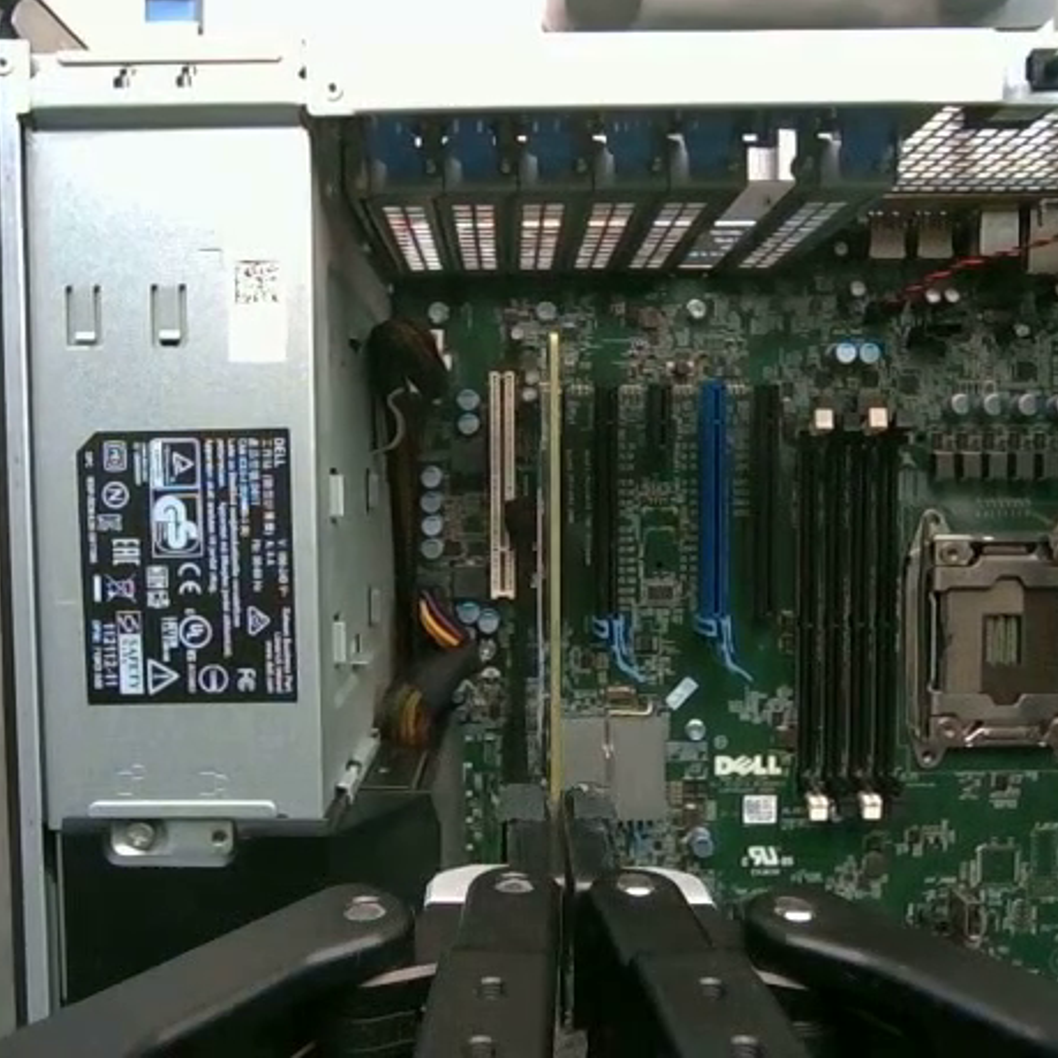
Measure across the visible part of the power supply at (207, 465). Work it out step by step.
Actual size ~ 15.6 cm
Opposite edges: (192, 149), (224, 819)
Size in the image = sqrt((224 - 192)**2 + (819 - 149)**2) = 671 px
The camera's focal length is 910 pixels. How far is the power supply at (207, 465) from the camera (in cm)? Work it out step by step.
Depth = focal length * actual size / size in the image = 910 * 15.6 / 671 = 21.2 cm
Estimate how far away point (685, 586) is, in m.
0.358
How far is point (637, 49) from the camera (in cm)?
20.1
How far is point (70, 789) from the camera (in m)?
0.214
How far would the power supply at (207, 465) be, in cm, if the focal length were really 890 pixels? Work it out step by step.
Depth = focal length * actual size / size in the image = 890 * 15.6 / 671 = 20.7 cm
